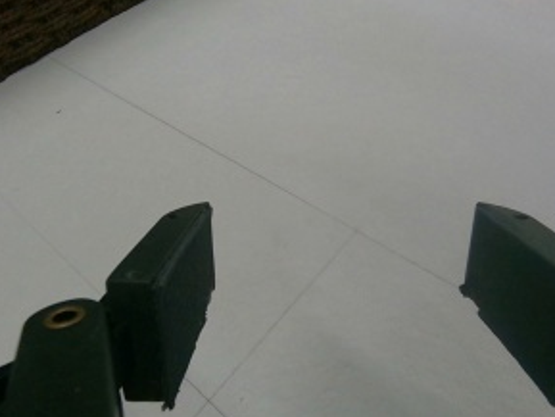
Q: Which sits in front relative to the camera, pixel column 375, row 158 or pixel column 52, row 66? Answer in a sentence.
A: Pixel column 375, row 158 is closest.
Q: Depth estimate for pixel column 446, row 287, please. Report lengths in centimeters. Tell me briefly.
A: Maybe 16.4 cm.
Q: What's the range from the camera to pixel column 8, row 218? Report lengths in centimeters. Tell me briefly.
A: Looks like 22.6 cm.
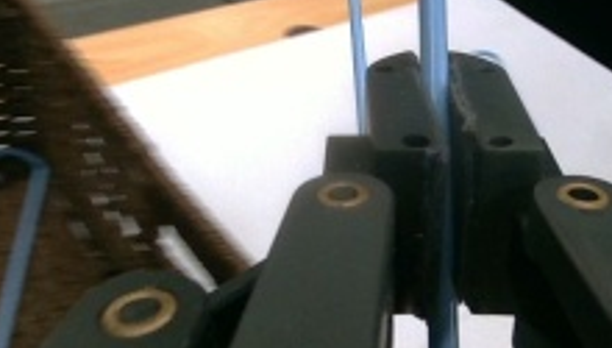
Q: Which sits in front relative to the camera, pixel column 415, row 251 or pixel column 591, row 332? Answer in a sentence.
A: Pixel column 591, row 332 is closest.
Q: Depth estimate for pixel column 279, row 176, please. Report lengths in centimeters. Tell me briefly.
A: Maybe 43.2 cm.
Q: What's the range from the camera to pixel column 293, row 54? Report lengths in centimeters. Tell me briefly.
A: Looks like 54.6 cm.
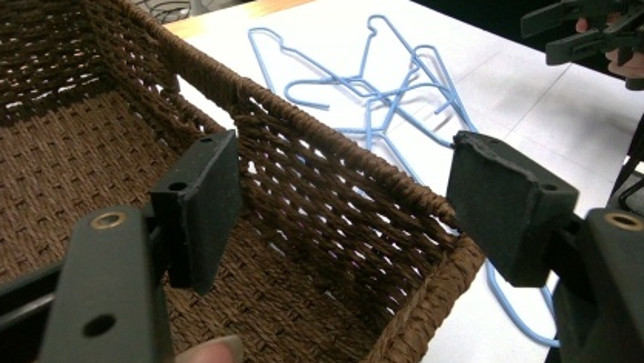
Q: Which sits in front relative to the camera, pixel column 208, row 103 or pixel column 333, row 334? Answer in a sentence.
A: Pixel column 333, row 334 is closest.
Q: Depth estimate for pixel column 136, row 126, please. Report lengths in centimeters. Tell me briefly.
A: Maybe 31.2 cm.
Q: What's the range from the camera to pixel column 570, row 86? Report lengths in centimeters. Tell me briefly.
A: Looks like 45.8 cm.
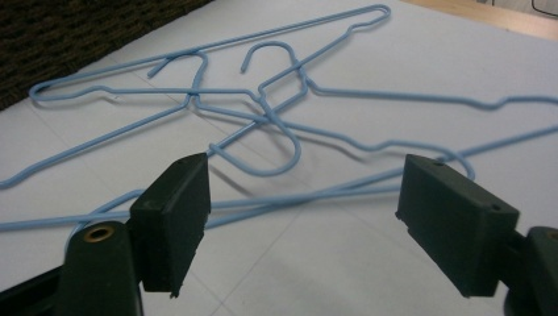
Q: Which sits in front relative to the camera, pixel column 481, row 265 or pixel column 324, row 112? Answer in a sentence.
A: Pixel column 481, row 265 is closest.
Q: Depth estimate for pixel column 408, row 103, please. Report lengths in centimeters. Tell me briefly.
A: Maybe 25.2 cm.
Q: What's the range from the camera to pixel column 525, row 273? Report lengths in centimeters. Tell me briefly.
A: Looks like 6.3 cm.
